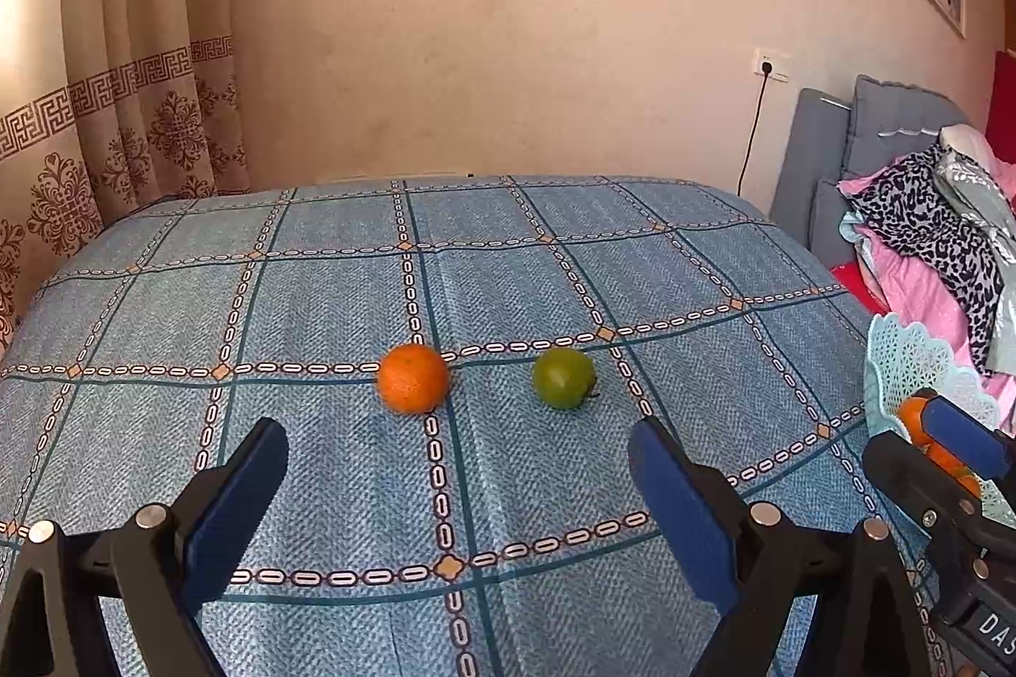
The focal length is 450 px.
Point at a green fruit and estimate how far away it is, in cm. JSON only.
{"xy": [562, 378], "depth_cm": 23.8}
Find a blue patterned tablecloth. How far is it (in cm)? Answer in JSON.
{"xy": [330, 478], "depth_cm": 20.8}
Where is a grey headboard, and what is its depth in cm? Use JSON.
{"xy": [821, 152], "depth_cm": 108.3}
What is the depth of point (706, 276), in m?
0.35
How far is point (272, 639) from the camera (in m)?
0.14
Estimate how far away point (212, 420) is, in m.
0.22
